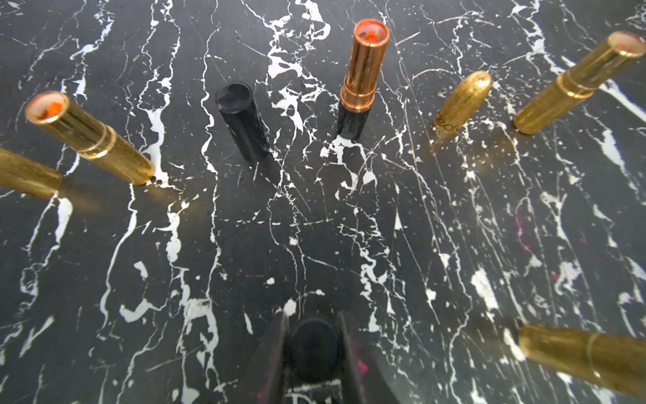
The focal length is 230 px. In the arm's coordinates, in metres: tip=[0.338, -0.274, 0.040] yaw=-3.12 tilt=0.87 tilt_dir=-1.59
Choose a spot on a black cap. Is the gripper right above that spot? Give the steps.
Black cap: pixel (314, 344)
Spot straight below the gripper: (313, 319)
Offset right in the picture ≈ -0.001 m
Offset up in the picture ≈ -0.003 m
Picture right, in the arm's axes = (cos(yaw), sin(yaw)) = (cos(-3.12), sin(-3.12)) = (-1.000, -0.022)
Picture up, in the arm's axes = (-sin(yaw), cos(yaw)) = (0.022, -1.000)
Move = offset right * picture right + offset up * picture up = -0.001 * (-1.000, -0.022) + (-0.003) * (0.022, -1.000) = (0.001, 0.003) m
Target = tip + move = (0.338, -0.274) + (0.001, 0.003) = (0.339, -0.271) m
Distance to move = sqrt(0.001^2 + 0.003^2) = 0.003 m
Lined up (within 0.02 m)? 0.003 < 0.02, so yes
